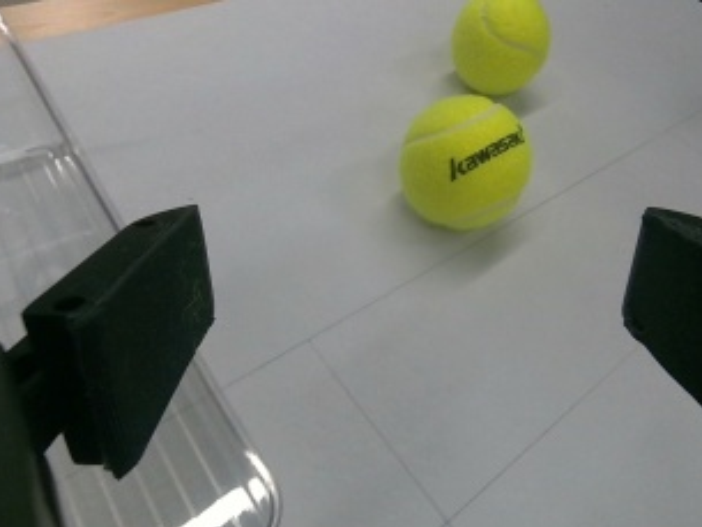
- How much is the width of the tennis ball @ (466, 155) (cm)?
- approx. 6.1 cm
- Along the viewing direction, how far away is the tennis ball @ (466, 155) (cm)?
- approx. 22.5 cm
